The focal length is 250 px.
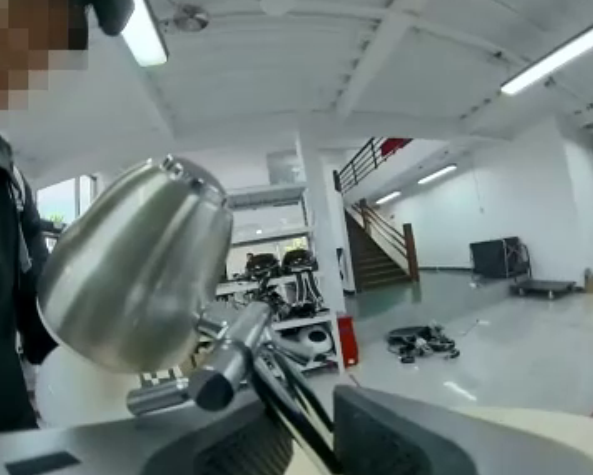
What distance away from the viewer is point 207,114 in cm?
267.0

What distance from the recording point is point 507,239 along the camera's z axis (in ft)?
11.438

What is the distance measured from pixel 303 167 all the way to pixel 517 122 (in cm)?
362.1

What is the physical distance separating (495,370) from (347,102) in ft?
9.974

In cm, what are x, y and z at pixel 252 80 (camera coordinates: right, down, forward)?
(-44.3, -152.3, 226.3)

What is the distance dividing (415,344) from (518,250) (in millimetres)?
3034

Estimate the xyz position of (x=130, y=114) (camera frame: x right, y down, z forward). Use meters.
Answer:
(-1.701, -1.283, 2.252)

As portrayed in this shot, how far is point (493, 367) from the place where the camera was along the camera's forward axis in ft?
5.215

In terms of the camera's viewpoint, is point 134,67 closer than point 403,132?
Yes

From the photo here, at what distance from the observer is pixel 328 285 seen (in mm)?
2447

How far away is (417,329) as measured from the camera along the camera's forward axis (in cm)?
258.2

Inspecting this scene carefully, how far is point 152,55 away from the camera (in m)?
1.308

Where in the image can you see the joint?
(219, 374)

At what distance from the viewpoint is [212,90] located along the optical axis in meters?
2.299

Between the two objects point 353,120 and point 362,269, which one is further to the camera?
point 362,269

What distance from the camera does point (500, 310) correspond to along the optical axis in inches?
108.20

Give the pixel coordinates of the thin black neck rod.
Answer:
[290,409]

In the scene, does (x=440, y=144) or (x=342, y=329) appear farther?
(x=440, y=144)

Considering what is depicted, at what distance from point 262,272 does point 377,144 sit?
4760 millimetres
